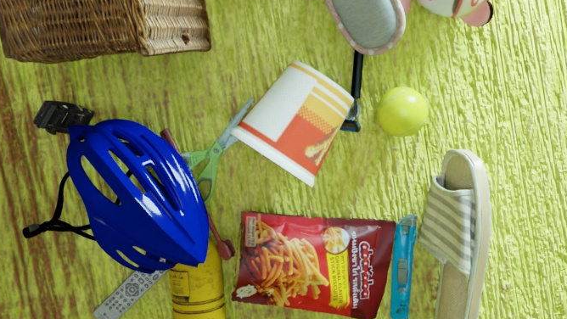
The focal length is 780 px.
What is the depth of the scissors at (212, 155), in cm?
103.5
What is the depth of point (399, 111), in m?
0.972
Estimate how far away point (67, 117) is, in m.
0.974
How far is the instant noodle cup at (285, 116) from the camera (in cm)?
98.2
